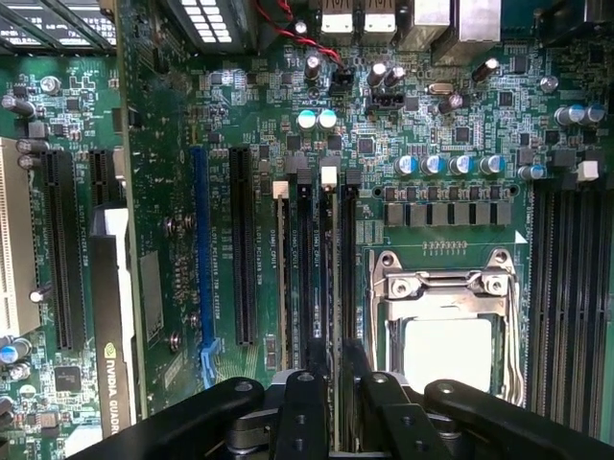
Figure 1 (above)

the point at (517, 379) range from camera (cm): 19
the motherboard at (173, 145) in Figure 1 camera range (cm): 14
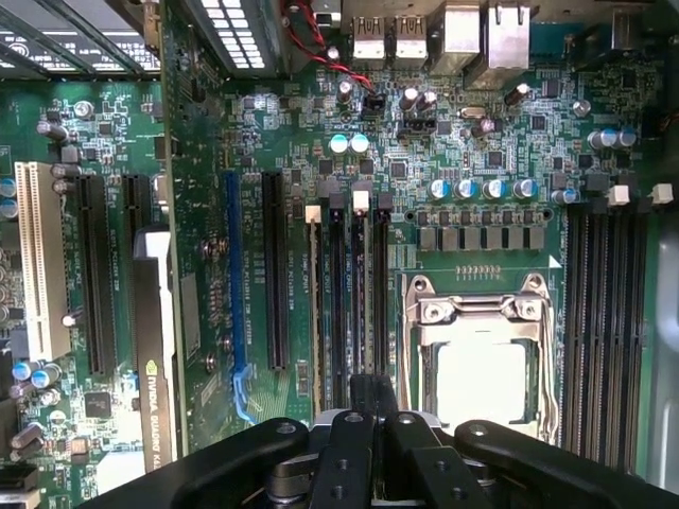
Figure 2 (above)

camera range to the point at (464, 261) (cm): 20
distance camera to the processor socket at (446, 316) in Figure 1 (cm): 18
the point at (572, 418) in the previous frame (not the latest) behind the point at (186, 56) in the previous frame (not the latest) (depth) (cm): 3
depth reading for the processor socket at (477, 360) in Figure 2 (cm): 20
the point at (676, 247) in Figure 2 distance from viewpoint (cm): 20
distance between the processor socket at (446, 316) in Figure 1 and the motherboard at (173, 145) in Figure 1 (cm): 14
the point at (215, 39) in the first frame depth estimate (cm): 15
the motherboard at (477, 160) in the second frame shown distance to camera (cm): 20
